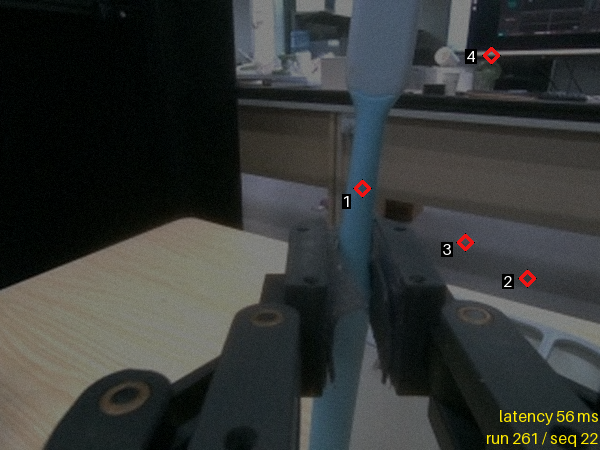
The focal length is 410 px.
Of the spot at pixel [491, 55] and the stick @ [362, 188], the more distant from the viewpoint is the spot at pixel [491, 55].
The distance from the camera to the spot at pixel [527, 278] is one hundred seventy-eight centimetres.
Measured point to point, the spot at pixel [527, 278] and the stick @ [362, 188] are one hundred ninety-eight centimetres apart.
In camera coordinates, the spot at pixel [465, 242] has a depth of two hundred ten centimetres.
